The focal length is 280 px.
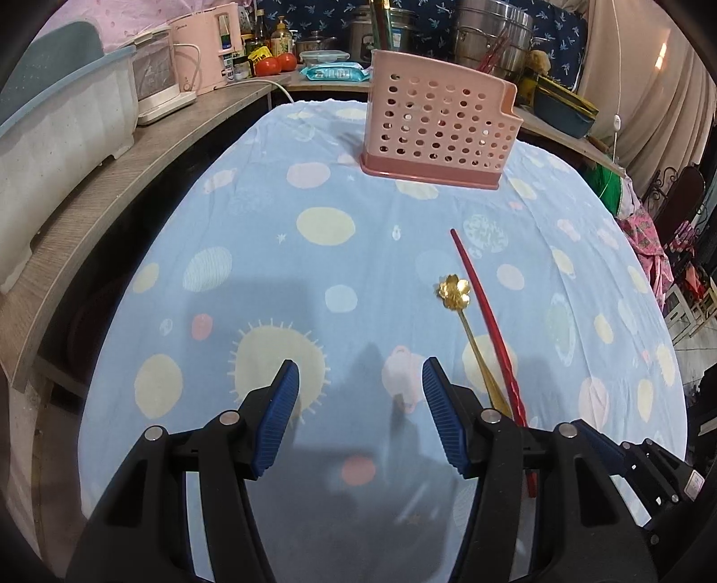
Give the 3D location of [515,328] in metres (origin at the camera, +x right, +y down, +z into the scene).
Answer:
(0.125, 0.030, 0.195)

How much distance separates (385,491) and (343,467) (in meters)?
0.03

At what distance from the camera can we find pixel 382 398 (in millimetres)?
161

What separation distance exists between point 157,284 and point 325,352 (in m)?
0.16

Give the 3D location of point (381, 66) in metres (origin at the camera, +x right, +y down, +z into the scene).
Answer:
(0.021, -0.217, 0.202)

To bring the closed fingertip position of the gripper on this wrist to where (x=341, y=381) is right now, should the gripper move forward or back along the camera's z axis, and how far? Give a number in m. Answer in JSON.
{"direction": "forward", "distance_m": 0.035}

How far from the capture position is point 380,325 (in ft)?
0.63

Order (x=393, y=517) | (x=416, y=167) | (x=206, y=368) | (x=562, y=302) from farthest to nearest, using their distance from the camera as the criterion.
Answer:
(x=416, y=167)
(x=562, y=302)
(x=206, y=368)
(x=393, y=517)

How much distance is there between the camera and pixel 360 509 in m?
0.12

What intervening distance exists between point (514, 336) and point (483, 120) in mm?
231

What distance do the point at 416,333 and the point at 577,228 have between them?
1.016 ft

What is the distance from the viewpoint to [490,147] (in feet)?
0.89

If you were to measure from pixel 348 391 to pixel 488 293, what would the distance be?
5.50 inches

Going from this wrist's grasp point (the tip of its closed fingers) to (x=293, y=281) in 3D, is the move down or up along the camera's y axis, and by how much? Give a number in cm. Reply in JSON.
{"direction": "up", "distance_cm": 4.2}

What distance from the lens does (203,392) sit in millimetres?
150

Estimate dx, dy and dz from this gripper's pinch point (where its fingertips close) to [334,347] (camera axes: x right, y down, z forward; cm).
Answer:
(-1.6, 0.3, 4.8)

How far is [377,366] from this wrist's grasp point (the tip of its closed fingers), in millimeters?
46

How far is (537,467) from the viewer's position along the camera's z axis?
58mm

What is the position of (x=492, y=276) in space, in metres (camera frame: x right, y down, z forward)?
(0.118, -0.012, 0.224)

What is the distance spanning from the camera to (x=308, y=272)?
21.2 centimetres

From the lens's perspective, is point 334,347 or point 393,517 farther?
point 334,347

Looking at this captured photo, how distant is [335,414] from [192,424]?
9.4cm

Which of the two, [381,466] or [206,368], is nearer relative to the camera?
[381,466]

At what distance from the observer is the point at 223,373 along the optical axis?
160 mm

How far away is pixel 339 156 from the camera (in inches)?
12.54

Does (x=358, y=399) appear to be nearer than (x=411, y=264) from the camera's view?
Yes

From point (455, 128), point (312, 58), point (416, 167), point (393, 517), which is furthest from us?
point (312, 58)
